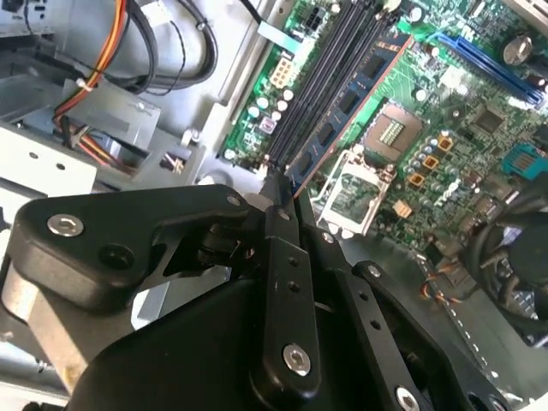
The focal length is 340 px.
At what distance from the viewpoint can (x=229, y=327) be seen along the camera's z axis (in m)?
0.072

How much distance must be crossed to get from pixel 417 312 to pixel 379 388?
4.6cm

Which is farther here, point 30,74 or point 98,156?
point 98,156

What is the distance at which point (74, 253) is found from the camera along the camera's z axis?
6.4cm

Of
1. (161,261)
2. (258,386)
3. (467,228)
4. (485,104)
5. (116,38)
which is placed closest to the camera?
(258,386)

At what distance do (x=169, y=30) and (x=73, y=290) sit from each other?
0.242 metres

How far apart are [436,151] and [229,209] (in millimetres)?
245

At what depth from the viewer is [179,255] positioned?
10.2 centimetres

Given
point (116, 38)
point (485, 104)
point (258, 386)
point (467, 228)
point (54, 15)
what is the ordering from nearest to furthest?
point (258, 386), point (116, 38), point (54, 15), point (485, 104), point (467, 228)

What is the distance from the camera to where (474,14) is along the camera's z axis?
240 mm

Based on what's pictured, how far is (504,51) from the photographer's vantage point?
249mm

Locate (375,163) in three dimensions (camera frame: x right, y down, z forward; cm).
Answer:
(8.9, -3.6, 29.5)

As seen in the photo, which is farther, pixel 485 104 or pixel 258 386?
pixel 485 104

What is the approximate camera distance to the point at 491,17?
0.242m

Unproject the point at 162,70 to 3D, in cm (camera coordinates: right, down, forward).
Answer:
(-8.7, -10.6, 26.5)

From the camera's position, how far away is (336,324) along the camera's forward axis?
0.085 metres

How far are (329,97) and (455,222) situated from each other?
7.15 inches

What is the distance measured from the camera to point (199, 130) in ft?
0.950

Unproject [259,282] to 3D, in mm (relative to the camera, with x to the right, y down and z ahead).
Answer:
(-4, 20, 87)

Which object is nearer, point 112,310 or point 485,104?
point 112,310

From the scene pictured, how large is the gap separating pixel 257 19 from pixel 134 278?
0.219m

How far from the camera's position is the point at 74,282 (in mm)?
63

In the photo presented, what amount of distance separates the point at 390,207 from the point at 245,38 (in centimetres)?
19.4
